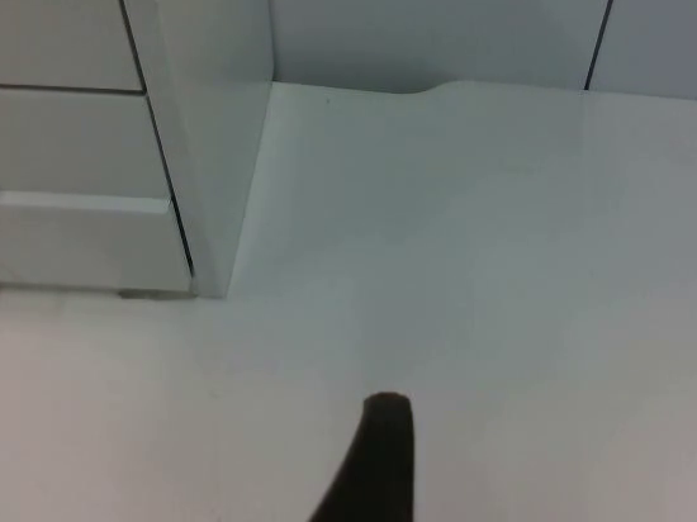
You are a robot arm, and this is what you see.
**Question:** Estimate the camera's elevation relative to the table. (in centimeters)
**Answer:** 42.2

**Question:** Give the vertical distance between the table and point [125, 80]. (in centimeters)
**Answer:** 18.8

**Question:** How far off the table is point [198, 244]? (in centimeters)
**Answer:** 6.1

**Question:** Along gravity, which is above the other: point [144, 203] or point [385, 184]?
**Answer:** point [144, 203]

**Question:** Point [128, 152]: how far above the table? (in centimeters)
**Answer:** 13.8

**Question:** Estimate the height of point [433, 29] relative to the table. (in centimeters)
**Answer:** 5.8

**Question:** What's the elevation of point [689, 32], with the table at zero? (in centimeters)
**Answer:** 7.0

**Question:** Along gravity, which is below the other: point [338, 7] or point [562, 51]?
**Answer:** point [562, 51]

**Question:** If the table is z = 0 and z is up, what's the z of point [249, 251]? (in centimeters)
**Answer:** 0.0

